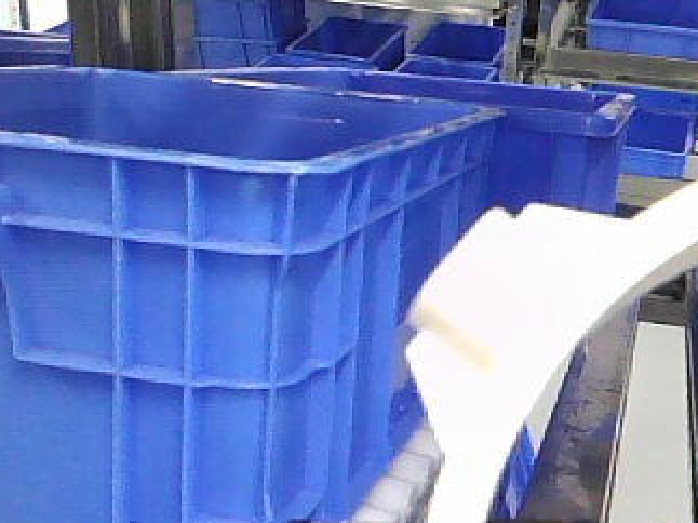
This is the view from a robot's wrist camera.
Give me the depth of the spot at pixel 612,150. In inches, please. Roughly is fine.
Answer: It's about 32in away.
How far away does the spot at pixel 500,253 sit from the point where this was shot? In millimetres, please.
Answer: Roughly 124mm from the viewpoint.
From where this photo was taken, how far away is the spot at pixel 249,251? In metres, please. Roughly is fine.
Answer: That's 0.36m.
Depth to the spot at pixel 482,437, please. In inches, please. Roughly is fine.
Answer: Roughly 4in.
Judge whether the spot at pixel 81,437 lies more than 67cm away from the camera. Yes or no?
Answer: no
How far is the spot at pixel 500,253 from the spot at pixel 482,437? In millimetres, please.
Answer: Estimated: 26mm.
